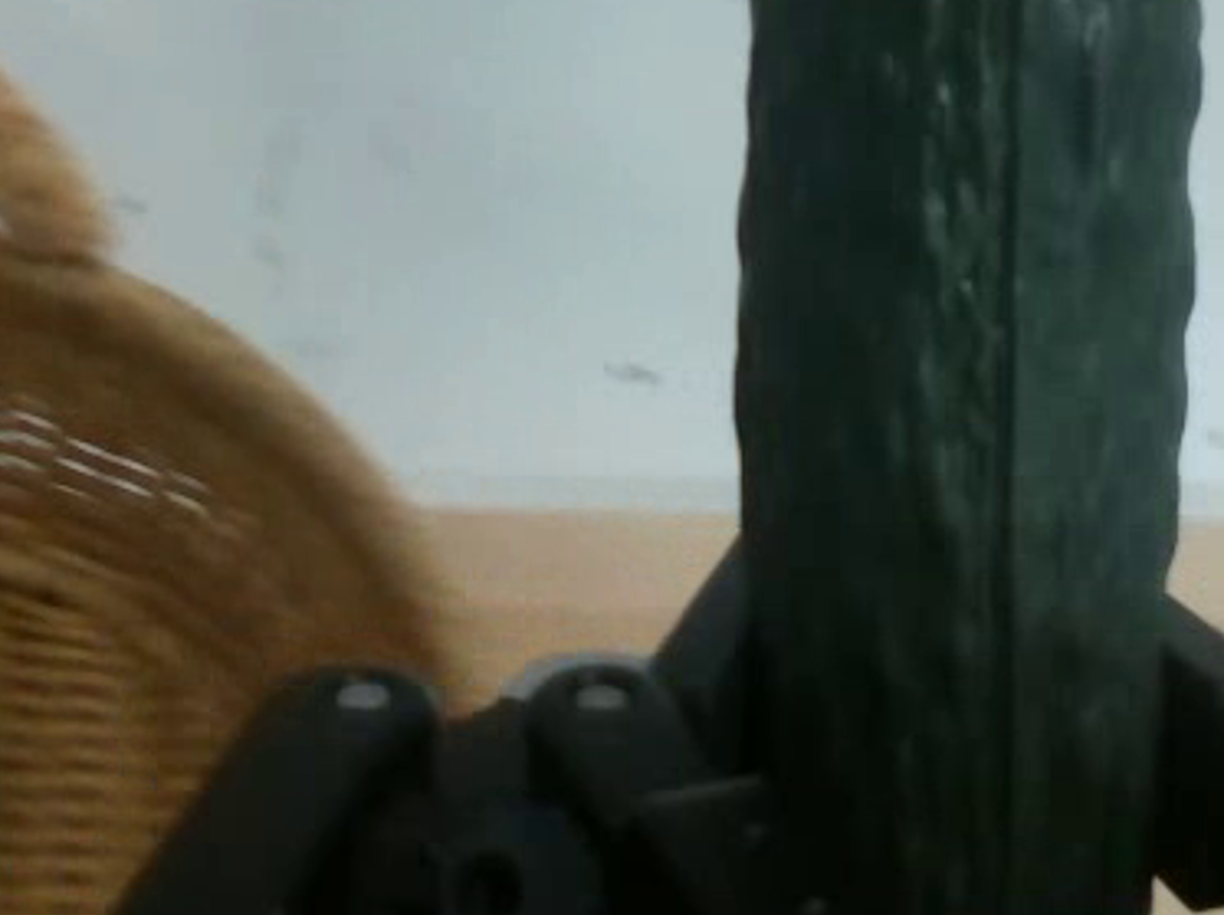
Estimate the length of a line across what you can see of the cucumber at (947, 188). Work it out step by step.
Physical size ~ 3.0 cm
Opposite edges: (745, 174), (1190, 207)
Size in the image = sqrt((1190 - 745)**2 + (207 - 174)**2) = 446 px
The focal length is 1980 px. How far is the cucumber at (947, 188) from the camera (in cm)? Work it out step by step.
Depth = focal length * physical size / size in the image = 1980 * 3.0 / 446 = 13.3 cm
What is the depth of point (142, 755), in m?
0.368
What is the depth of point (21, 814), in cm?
36.0
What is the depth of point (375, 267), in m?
0.424
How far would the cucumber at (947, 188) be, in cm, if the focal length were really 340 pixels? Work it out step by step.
Depth = focal length * physical size / size in the image = 340 * 3.0 / 446 = 2.3 cm
